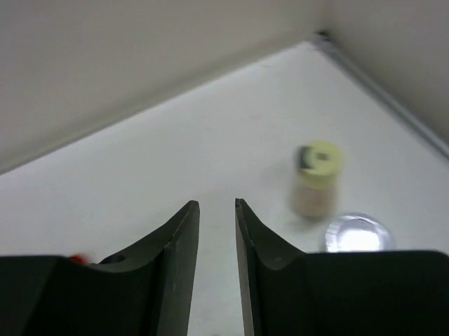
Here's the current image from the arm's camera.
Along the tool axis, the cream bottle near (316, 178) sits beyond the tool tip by 10.6cm.
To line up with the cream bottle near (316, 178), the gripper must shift right.
